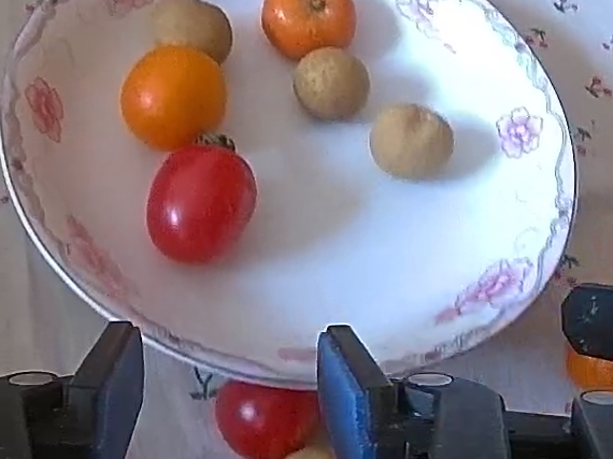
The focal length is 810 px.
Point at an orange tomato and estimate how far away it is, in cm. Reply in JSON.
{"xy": [174, 98], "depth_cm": 24.9}
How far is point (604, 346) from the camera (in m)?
0.189
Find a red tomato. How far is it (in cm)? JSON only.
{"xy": [199, 202], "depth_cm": 23.0}
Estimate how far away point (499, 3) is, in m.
0.345
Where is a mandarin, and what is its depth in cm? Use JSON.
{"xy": [308, 17], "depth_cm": 28.4}
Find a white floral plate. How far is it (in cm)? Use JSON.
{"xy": [452, 290], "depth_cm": 24.2}
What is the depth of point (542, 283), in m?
0.221
